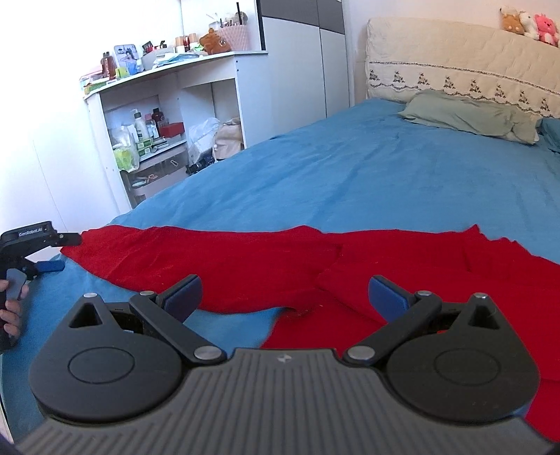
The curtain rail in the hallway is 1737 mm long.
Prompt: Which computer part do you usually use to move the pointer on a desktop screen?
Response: A mouse.

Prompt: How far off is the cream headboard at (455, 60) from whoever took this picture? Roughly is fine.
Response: ~101 cm

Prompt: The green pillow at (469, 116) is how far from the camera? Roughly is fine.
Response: ~82 cm

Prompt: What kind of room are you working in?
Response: You are working in a bedroom.

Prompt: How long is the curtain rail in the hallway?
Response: The hallway curtain rail is 1737 mm long.

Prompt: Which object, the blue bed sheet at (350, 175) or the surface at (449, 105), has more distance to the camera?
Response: The surface at (449, 105)

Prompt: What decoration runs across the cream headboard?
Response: A dark, lace-like patterned band runs across it.

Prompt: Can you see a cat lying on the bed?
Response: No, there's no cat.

